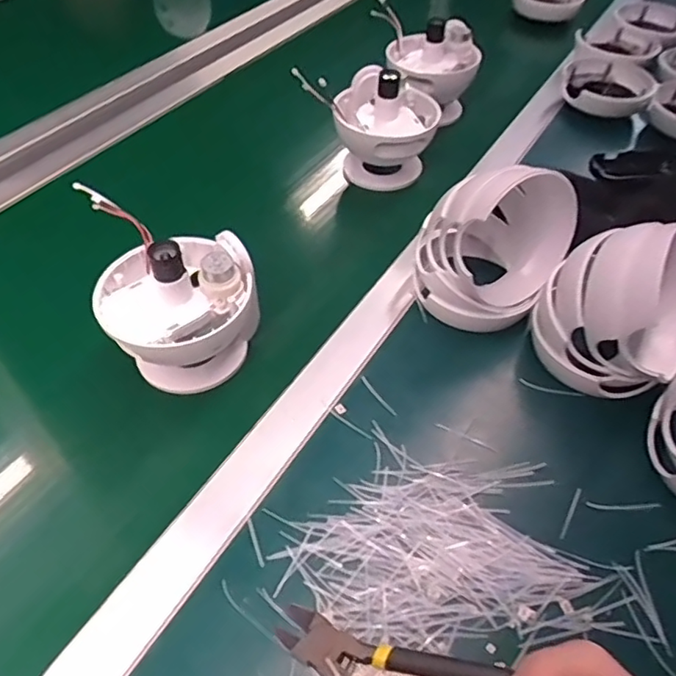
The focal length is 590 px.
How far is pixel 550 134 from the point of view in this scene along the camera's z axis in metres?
0.880

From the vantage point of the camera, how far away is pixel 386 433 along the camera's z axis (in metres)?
0.455

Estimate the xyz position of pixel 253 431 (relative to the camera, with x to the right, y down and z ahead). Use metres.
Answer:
(-0.066, 0.073, 0.459)

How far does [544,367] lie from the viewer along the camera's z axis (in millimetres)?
512

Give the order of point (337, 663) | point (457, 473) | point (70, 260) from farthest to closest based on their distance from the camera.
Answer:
point (70, 260) → point (457, 473) → point (337, 663)

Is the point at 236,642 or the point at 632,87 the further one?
the point at 632,87

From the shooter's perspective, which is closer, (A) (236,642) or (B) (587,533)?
(A) (236,642)

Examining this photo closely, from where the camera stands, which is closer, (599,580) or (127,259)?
(599,580)

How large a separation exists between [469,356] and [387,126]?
0.974ft

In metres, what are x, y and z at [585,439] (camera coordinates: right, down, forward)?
(0.195, 0.080, 0.463)

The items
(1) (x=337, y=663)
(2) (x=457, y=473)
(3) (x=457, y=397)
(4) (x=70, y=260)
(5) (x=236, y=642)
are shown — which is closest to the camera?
(1) (x=337, y=663)

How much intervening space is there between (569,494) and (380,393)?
0.160 meters

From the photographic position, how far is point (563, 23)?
111.0 centimetres

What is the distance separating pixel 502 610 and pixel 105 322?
337mm

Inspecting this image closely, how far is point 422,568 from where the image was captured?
0.382m

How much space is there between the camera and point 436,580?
37.8 cm

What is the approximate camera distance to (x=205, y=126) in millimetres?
787

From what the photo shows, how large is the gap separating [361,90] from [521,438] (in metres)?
0.444

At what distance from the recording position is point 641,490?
0.432m

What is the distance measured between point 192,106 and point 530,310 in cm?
52.9

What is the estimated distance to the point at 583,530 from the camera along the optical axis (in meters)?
0.407

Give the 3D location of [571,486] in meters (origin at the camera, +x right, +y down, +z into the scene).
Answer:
(0.171, 0.109, 0.431)

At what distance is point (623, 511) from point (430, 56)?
1.914 feet
